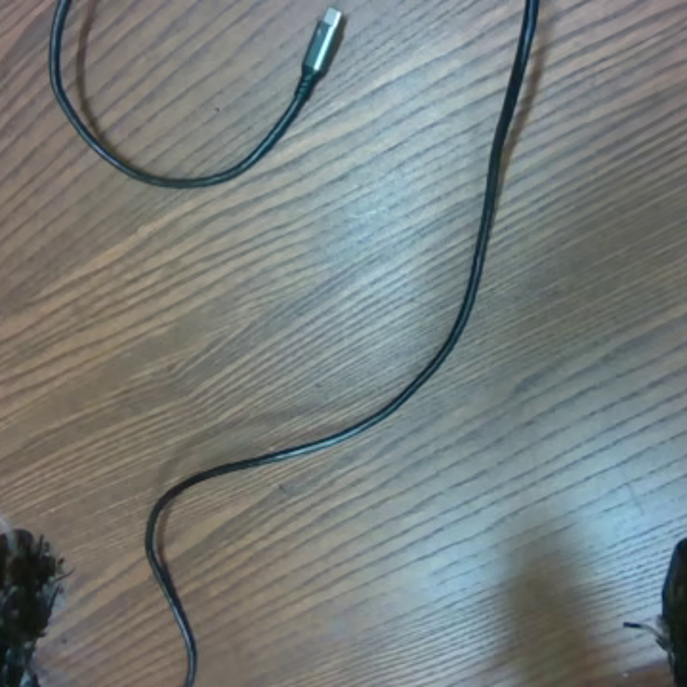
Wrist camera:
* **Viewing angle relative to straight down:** 18 deg
